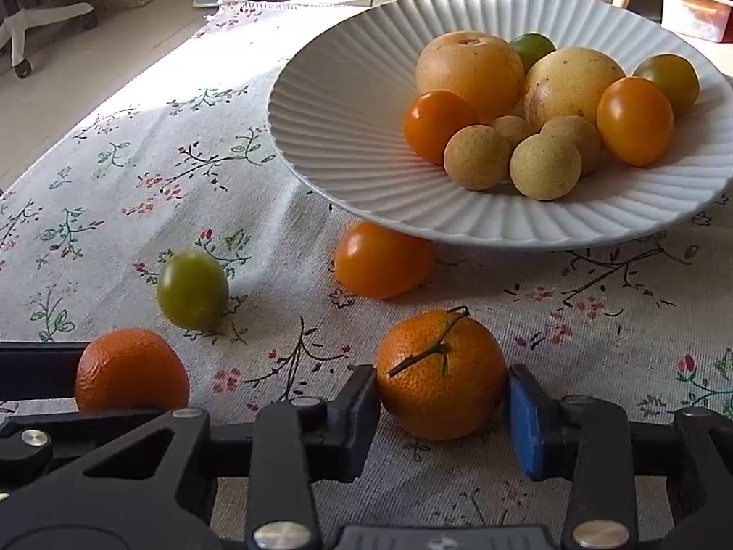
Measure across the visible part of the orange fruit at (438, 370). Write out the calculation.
Physical span ≈ 3.3 cm
Endpoints: (420, 314), (461, 437)
Span in pixels = √((461 − 420)² + (437 − 314)²) = 130 px
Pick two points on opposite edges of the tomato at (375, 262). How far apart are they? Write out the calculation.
Physical span ≈ 3.4 cm
Endpoints: (336, 250), (427, 279)
Span in pixels = √((427 − 336)² + (279 − 250)²) = 96 px
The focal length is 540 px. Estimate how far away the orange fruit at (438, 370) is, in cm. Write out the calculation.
Depth = focal length × physical span / span in pixels = 540 × 3.3 / 130 = 13.7 cm
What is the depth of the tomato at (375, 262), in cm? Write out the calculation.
Depth = focal length × physical span / span in pixels = 540 × 3.4 / 96 = 19.1 cm
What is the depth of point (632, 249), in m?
0.198
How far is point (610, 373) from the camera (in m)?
0.167
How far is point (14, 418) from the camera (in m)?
0.093
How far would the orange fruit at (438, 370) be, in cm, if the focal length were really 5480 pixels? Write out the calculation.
Depth = focal length × physical span / span in pixels = 5480 × 3.3 / 130 = 139.1 cm
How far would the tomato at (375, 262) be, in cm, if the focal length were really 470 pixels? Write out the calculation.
Depth = focal length × physical span / span in pixels = 470 × 3.4 / 96 = 16.6 cm
